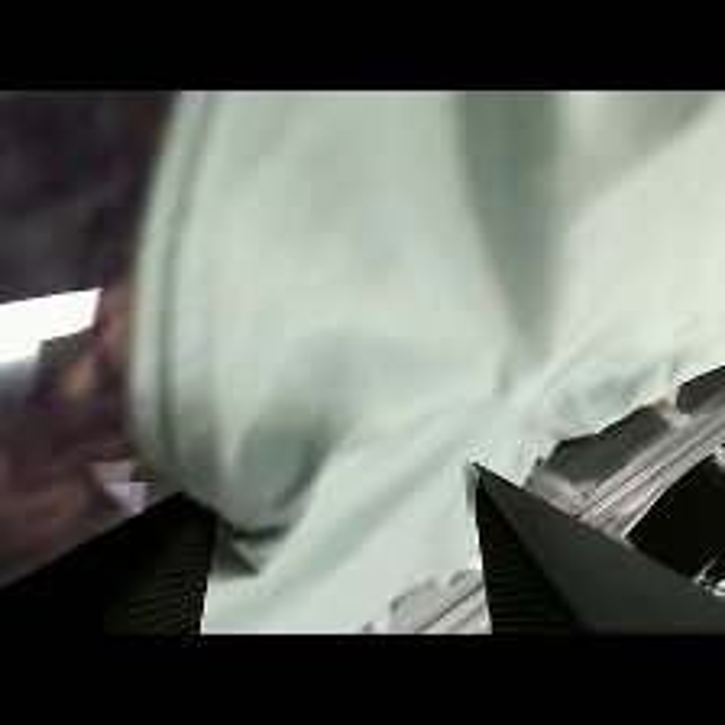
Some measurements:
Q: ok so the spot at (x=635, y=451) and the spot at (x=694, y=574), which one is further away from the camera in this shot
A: the spot at (x=694, y=574)
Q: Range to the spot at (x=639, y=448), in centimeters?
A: 54.2 cm
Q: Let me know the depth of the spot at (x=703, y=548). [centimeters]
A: 73.6 cm
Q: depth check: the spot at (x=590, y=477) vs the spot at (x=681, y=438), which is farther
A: the spot at (x=681, y=438)
